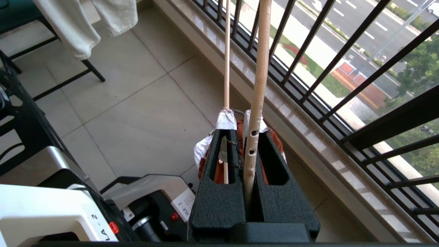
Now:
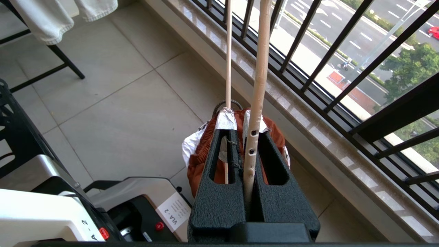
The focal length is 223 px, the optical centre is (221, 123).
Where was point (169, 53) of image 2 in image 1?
[181, 57]
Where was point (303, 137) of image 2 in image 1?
[300, 142]
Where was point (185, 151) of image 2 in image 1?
[196, 154]
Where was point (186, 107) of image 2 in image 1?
[196, 109]
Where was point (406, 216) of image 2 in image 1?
[387, 214]
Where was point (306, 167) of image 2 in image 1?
[304, 167]
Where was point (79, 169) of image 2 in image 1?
[102, 164]
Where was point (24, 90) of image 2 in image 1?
[54, 93]
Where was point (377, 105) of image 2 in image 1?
[366, 118]
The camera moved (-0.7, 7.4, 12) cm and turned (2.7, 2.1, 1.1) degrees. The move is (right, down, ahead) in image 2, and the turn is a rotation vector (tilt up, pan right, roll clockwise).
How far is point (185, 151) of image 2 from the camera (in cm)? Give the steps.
Same point in image 1: (196, 154)
Lens distortion: small
Without the rotation = (196, 154) rotated by (-2.7, -2.1, -1.1) degrees = (188, 166)
Disparity in y = 166 − 151 = 15 px
Pixels from centre = 166 − 123 = 43 px
Depth = (focal length × move down − pixels from centre × move ahead) ÷ disparity = (223 × 7.4 − 43 × 12) ÷ 15 = (1650.2 − 516) ÷ 15 = 1134.2 ÷ 15 = 75.6 cm
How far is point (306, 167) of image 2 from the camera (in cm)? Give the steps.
Same point in image 1: (304, 167)
Lens distortion: small
Without the rotation = (304, 167) rotated by (-2.7, -2.1, -1.1) degrees = (297, 176)
Disparity in x = 297 − 306 = -9 px, too small to triangulate
Depth ≈ 109.8 cm
